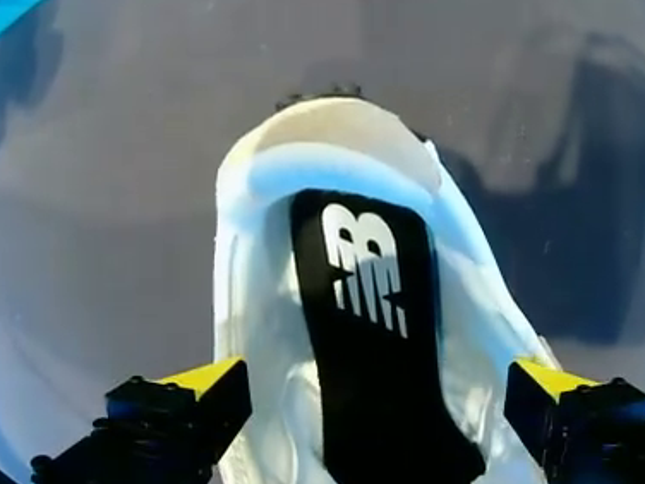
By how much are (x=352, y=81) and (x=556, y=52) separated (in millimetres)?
126

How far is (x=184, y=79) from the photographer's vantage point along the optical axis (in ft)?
0.642

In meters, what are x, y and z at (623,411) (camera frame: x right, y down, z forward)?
(0.063, 0.038, 0.052)

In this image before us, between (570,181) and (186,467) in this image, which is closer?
(186,467)

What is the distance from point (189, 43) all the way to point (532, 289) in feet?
0.834

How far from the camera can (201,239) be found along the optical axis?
0.662 feet

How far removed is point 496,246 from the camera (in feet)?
0.582

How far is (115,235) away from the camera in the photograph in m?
0.212

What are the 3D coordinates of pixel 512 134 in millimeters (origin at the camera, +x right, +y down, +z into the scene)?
(101, -59, 170)

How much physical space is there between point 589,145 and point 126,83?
29.7cm

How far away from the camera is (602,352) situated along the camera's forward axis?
0.560 feet

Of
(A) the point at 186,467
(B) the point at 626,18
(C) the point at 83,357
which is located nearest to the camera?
(A) the point at 186,467

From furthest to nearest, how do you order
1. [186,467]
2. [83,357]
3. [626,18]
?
[83,357], [626,18], [186,467]

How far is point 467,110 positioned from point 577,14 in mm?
113

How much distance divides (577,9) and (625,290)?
18.8 cm

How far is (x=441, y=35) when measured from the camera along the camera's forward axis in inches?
6.73

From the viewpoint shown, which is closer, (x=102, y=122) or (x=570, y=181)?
(x=570, y=181)

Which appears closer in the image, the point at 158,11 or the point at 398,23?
the point at 398,23

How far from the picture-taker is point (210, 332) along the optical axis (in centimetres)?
20.6

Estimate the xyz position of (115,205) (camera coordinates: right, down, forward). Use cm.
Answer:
(-13.8, -2.3, 21.0)

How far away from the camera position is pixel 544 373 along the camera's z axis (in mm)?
81

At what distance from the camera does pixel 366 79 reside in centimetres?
18.0

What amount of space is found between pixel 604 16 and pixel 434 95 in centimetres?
14.6
